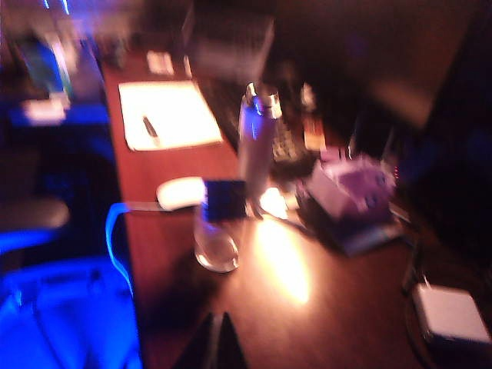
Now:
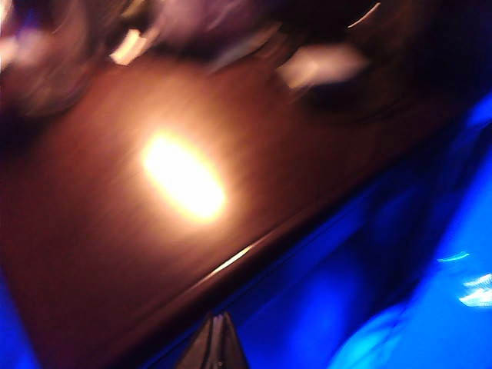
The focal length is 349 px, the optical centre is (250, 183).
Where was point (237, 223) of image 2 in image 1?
out of view
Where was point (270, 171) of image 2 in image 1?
out of view
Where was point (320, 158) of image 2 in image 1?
out of view
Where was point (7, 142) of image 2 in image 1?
[182, 312]
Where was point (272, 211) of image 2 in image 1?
out of view
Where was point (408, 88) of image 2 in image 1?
out of view
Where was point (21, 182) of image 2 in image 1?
out of view
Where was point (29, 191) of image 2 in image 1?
out of view
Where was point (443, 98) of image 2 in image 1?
out of view
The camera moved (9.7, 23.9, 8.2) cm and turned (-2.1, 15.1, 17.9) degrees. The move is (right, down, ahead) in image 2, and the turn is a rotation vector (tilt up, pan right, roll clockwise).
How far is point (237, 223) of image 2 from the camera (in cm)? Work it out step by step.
Same point in image 1: out of view, so can't triangulate
Depth ≈ 27.1 cm
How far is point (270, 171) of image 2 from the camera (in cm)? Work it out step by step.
Same point in image 1: out of view, so can't triangulate
Depth ≈ 32.7 cm
